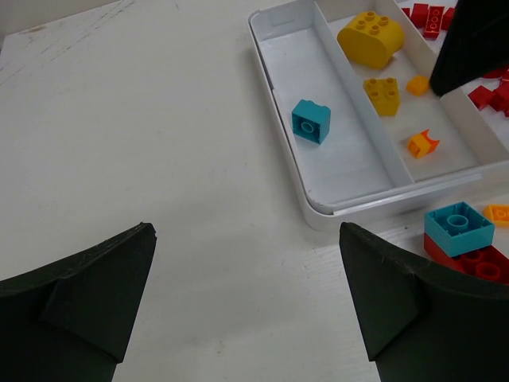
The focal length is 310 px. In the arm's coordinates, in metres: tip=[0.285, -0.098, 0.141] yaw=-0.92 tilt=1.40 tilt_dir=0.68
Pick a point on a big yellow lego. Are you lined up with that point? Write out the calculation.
Big yellow lego: at (382, 91)
Where the gripper would land, going straight down: (275, 288)
Gap right in the image ≈ 0.115 m
Gap up in the image ≈ 0.175 m
Image right, in the arm's axes = (cos(yaw), sin(yaw)) = (cos(-0.92), sin(-0.92)) = (0.606, -0.796)
Image up, in the arm's axes = (-sin(yaw), cos(yaw)) = (0.796, 0.606)
Move = gap right * image right + gap up * image up = 0.115 * (0.606, -0.796) + 0.175 * (0.796, 0.606) = (0.209, 0.015) m
Target = tip + move = (0.285, -0.098) + (0.209, 0.015) = (0.494, -0.083) m
Length of the move = sqrt(0.209^2 + 0.015^2) = 0.210 m
Lined up (within 0.02 m)? 0.210 >= 0.02, so no
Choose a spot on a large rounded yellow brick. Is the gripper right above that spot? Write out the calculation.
Large rounded yellow brick: at (371, 37)
Where the gripper would land, going straight down: (275, 288)
Gap right in the image ≈ 0.112 m
Gap up in the image ≈ 0.233 m
Image right, in the arm's axes = (cos(yaw), sin(yaw)) = (cos(-0.92), sin(-0.92)) = (0.606, -0.796)
Image up, in the arm's axes = (-sin(yaw), cos(yaw)) = (0.796, 0.606)
Move = gap right * image right + gap up * image up = 0.112 * (0.606, -0.796) + 0.233 * (0.796, 0.606) = (0.253, 0.052) m
Target = tip + move = (0.285, -0.098) + (0.253, 0.052) = (0.538, -0.046) m
Length of the move = sqrt(0.253^2 + 0.052^2) = 0.258 m
Lined up (within 0.02 m)? 0.258 >= 0.02, so no
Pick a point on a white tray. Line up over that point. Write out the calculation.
White tray: at (361, 177)
Where the gripper would land, going straight down: (275, 288)
Gap right in the image ≈ 0.084 m
Gap up in the image ≈ 0.093 m
Image right, in the arm's axes = (cos(yaw), sin(yaw)) = (cos(-0.92), sin(-0.92)) = (0.606, -0.796)
Image up, in the arm's axes = (-sin(yaw), cos(yaw)) = (0.796, 0.606)
Move = gap right * image right + gap up * image up = 0.084 * (0.606, -0.796) + 0.093 * (0.796, 0.606) = (0.125, -0.011) m
Target = tip + move = (0.285, -0.098) + (0.125, -0.011) = (0.410, -0.109) m
Length of the move = sqrt(0.125^2 + (-0.011)^2) = 0.125 m
Lined up before moving (within 0.02 m)? 0.125 >= 0.02, so no
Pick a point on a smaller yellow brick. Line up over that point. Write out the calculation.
Smaller yellow brick: at (417, 85)
Where the gripper would land, going straight down: (275, 288)
Gap right in the image ≈ 0.154 m
Gap up in the image ≈ 0.188 m
Image right, in the arm's axes = (cos(yaw), sin(yaw)) = (cos(-0.92), sin(-0.92)) = (0.606, -0.796)
Image up, in the arm's axes = (-sin(yaw), cos(yaw)) = (0.796, 0.606)
Move = gap right * image right + gap up * image up = 0.154 * (0.606, -0.796) + 0.188 * (0.796, 0.606) = (0.243, -0.009) m
Target = tip + move = (0.285, -0.098) + (0.243, -0.009) = (0.528, -0.107) m
Length of the move = sqrt(0.243^2 + (-0.009)^2) = 0.243 m
Lined up before moving (within 0.02 m)? 0.243 >= 0.02, so no
